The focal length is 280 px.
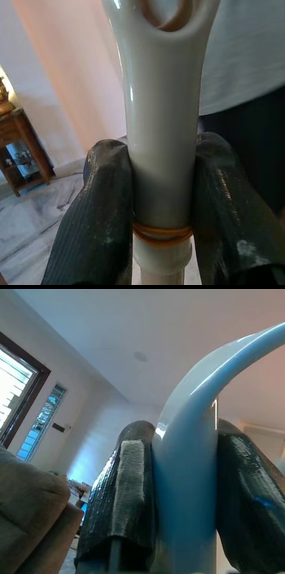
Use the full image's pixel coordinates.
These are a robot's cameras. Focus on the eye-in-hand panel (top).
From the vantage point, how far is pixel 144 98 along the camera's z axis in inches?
2.86

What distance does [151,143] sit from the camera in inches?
3.03

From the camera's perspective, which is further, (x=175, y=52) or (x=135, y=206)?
(x=135, y=206)

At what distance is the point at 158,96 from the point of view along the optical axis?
0.232ft

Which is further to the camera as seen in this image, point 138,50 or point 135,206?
point 135,206

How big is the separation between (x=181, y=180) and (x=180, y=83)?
0.091 ft

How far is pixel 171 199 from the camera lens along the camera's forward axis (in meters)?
0.082

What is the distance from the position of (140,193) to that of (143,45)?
42 mm

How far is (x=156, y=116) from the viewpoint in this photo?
73mm

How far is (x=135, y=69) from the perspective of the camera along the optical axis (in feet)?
0.228

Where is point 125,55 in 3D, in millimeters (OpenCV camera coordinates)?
(-4, -22, 70)

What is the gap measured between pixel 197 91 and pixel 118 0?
0.030 metres

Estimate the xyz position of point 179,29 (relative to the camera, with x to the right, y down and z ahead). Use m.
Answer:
(0.009, -0.027, 0.068)

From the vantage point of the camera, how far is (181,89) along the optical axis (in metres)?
0.071

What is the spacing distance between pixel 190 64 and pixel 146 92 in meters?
0.013

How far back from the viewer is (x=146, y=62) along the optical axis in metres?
0.067

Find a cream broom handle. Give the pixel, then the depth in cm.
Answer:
[160,110], 7.2 cm
